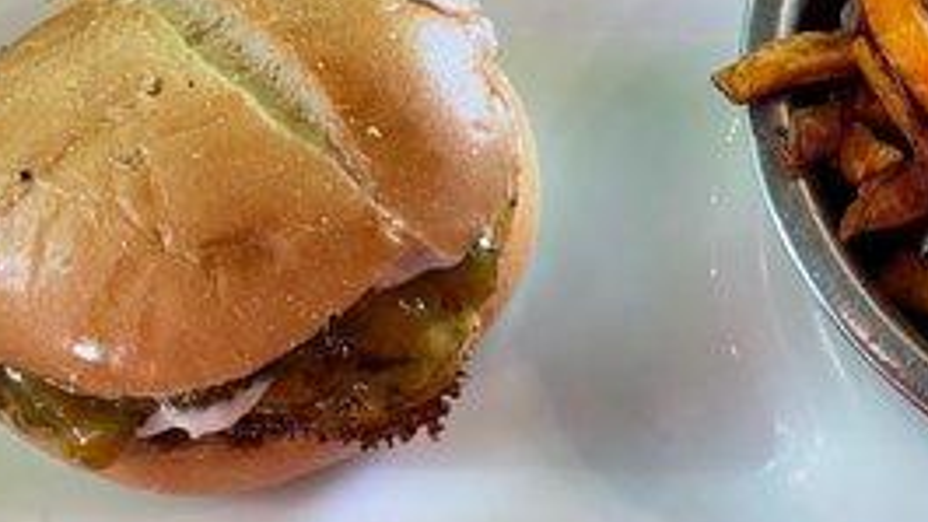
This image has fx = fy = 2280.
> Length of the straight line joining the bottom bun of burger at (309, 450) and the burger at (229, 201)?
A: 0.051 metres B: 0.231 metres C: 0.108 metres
A: 0.051 metres
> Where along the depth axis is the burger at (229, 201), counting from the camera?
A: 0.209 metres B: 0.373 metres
B: 0.373 metres
